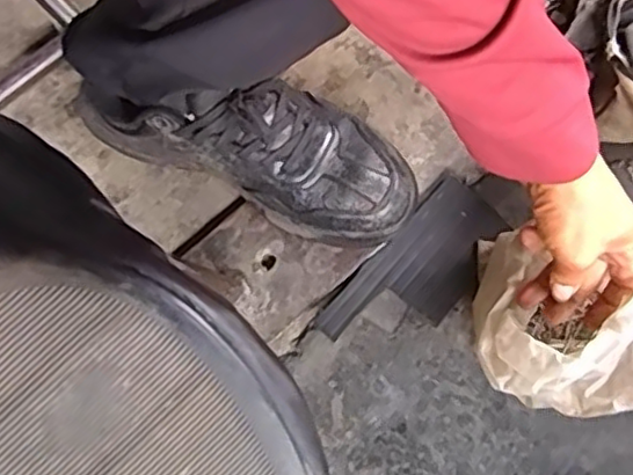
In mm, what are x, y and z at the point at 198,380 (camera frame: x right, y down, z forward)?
(-31, 39, 218)

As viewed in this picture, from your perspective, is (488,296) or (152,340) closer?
(152,340)

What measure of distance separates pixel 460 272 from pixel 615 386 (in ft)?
0.466

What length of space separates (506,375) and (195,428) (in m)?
0.312

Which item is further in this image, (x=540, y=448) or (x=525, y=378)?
(x=540, y=448)

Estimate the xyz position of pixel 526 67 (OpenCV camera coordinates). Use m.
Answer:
(0.102, -0.082, 0.344)

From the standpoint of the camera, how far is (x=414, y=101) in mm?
610

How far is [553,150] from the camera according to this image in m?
0.393

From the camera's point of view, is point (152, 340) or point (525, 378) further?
point (525, 378)

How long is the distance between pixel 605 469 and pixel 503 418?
0.083 meters

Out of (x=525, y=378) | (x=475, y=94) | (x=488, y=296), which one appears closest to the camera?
(x=475, y=94)

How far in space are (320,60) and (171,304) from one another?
1.456ft

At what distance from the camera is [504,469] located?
21.60 inches

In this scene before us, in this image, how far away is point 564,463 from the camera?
0.540 meters

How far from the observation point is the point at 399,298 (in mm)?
582

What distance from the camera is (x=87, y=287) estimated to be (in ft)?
0.713

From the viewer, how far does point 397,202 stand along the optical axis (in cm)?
55.4

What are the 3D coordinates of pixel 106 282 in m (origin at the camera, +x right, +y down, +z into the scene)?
(-0.055, 0.011, 0.217)

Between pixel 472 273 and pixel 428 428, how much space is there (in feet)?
0.394

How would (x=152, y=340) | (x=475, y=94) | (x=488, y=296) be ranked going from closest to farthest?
1. (x=152, y=340)
2. (x=475, y=94)
3. (x=488, y=296)

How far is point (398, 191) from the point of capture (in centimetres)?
55.7

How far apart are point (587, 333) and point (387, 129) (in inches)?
9.02

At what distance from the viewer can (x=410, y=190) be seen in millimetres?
567
